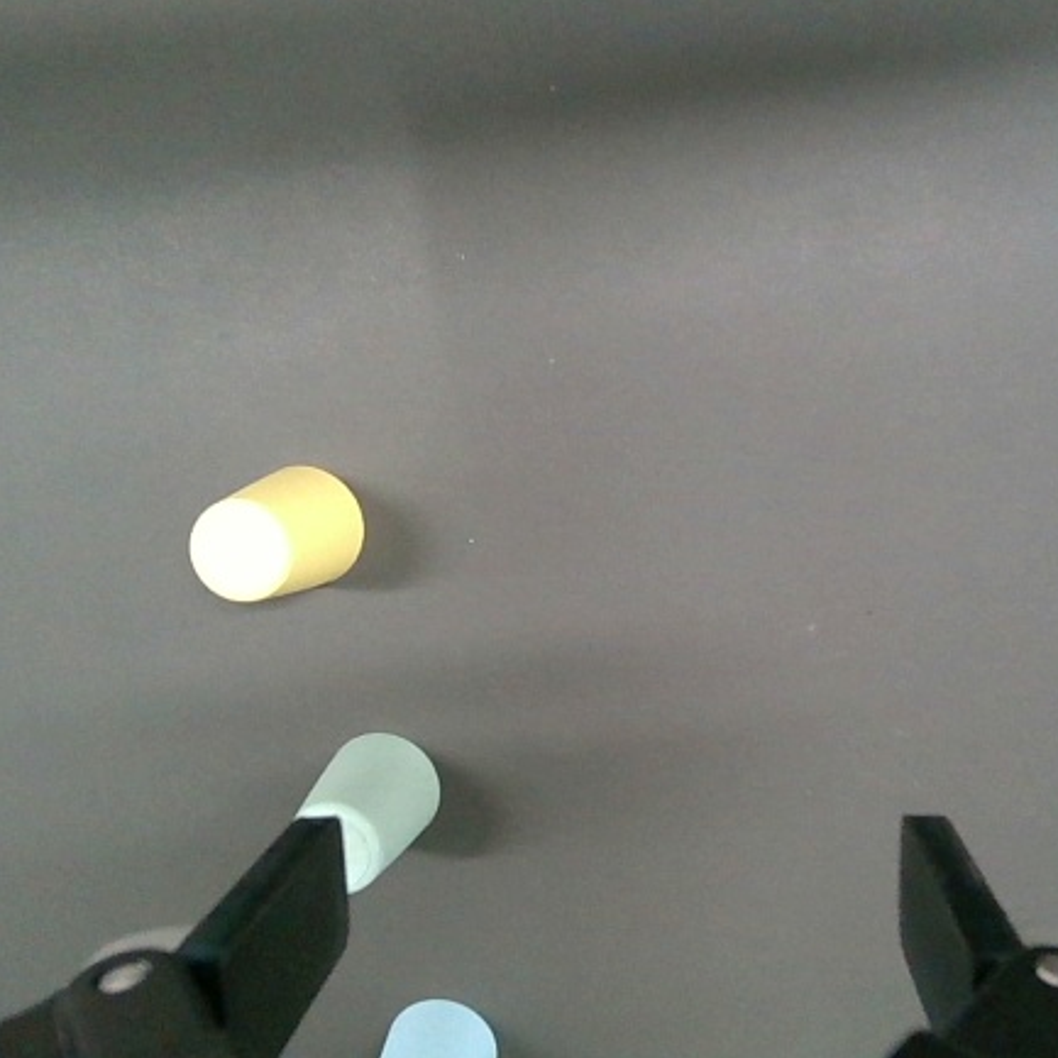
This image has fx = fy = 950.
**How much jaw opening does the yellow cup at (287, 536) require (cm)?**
6 cm

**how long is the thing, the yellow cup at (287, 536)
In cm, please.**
10 cm

